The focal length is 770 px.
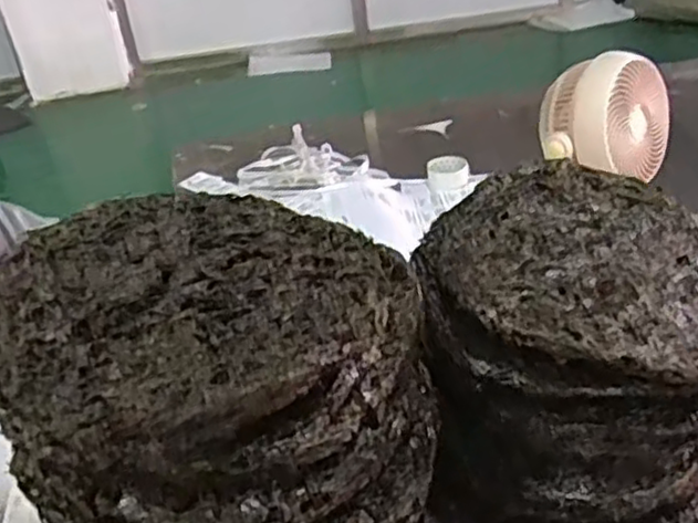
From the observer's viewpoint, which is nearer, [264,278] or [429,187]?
[264,278]

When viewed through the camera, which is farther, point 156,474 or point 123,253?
point 123,253

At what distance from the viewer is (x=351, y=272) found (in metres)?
0.406

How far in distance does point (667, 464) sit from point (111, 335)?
302mm

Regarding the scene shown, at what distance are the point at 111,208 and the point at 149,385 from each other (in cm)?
15.8

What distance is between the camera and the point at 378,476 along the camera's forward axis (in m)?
0.376

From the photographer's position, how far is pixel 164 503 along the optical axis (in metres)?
0.337

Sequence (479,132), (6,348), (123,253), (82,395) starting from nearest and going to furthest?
(82,395) → (6,348) → (123,253) → (479,132)

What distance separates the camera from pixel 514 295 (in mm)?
419

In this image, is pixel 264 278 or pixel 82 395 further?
pixel 264 278

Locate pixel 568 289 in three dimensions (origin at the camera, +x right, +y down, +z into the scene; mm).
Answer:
(122, 15, 421)

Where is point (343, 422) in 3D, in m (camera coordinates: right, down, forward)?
(-0.002, 0.072, 0.347)

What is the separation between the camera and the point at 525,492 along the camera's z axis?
0.421m

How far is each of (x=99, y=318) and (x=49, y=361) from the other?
0.114ft

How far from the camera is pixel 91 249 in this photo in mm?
428

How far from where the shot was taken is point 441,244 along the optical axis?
18.64 inches

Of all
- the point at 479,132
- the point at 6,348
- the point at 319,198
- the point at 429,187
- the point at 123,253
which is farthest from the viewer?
the point at 479,132

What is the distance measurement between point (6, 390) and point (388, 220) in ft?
3.434

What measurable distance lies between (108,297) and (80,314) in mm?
17

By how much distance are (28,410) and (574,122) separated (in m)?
1.007

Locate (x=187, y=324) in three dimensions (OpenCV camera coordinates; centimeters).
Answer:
(-7.5, 3.0, 37.1)

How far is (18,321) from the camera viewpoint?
38.6 centimetres

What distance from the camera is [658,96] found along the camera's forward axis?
47.59 inches
